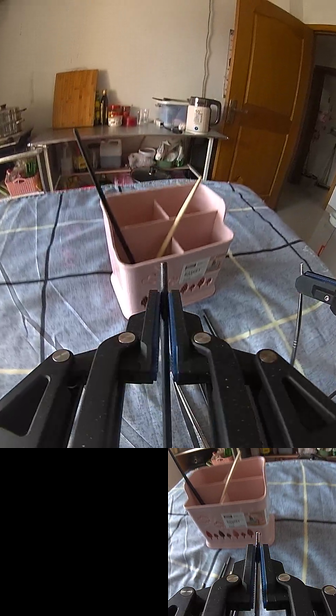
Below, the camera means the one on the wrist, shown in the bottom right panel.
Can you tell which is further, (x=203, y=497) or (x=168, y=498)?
(x=168, y=498)

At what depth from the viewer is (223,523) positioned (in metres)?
0.255

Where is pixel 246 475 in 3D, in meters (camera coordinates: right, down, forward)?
(-0.010, -0.109, 0.268)

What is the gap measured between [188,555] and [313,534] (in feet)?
0.871

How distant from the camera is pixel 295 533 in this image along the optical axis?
286mm

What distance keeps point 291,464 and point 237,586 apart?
504 millimetres

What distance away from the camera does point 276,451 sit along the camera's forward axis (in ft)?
4.479

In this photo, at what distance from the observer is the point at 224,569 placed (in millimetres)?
266

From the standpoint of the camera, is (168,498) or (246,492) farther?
(168,498)

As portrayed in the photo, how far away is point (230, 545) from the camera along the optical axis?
0.973 ft

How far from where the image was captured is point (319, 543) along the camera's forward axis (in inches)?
10.05

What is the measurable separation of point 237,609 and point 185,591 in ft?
0.099

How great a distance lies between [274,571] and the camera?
0.091 meters

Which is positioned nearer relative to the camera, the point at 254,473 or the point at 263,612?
the point at 263,612

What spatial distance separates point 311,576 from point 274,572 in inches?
6.31

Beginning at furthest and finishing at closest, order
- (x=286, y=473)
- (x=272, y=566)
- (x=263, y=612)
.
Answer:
(x=286, y=473) → (x=263, y=612) → (x=272, y=566)

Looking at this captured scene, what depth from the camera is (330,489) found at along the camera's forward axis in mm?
352

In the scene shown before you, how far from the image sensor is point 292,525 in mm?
301

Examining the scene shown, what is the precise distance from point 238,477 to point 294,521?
149 millimetres

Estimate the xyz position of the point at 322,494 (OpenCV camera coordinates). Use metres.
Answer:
(0.184, -0.094, 0.345)

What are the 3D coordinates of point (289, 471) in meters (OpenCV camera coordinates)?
(0.127, -0.200, 0.452)

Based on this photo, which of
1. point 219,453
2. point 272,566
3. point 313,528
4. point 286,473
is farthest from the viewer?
point 219,453

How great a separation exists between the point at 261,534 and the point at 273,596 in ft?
0.645
